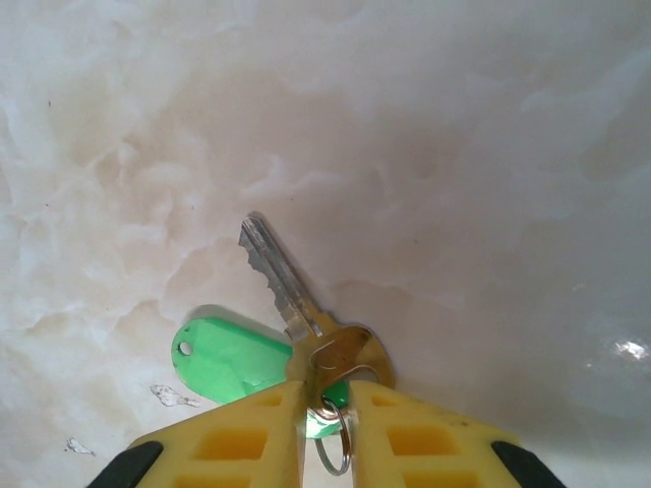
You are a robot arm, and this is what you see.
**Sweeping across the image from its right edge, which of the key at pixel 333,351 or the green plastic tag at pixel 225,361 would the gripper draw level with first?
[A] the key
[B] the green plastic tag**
A

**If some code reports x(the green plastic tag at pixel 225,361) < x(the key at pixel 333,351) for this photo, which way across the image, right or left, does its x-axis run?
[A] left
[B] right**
B

